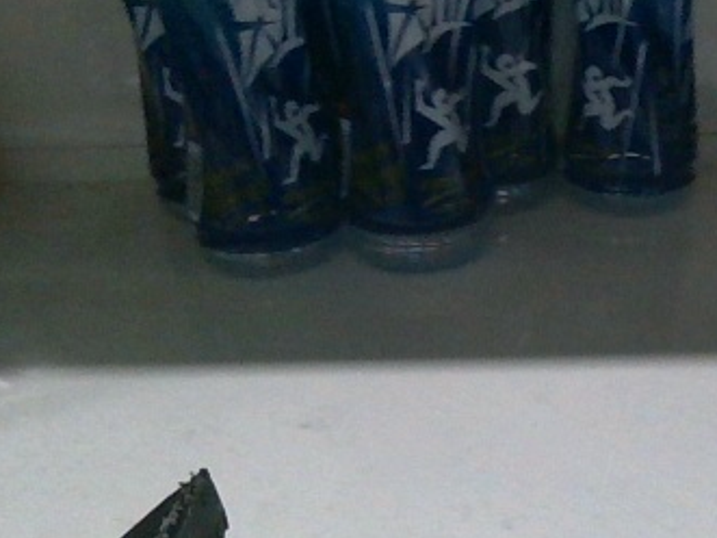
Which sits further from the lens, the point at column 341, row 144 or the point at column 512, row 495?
point at column 341, row 144
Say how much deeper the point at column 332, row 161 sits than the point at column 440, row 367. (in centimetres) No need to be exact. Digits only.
8
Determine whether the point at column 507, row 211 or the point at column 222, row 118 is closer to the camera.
point at column 222, row 118
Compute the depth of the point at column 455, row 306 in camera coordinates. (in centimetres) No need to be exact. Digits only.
36
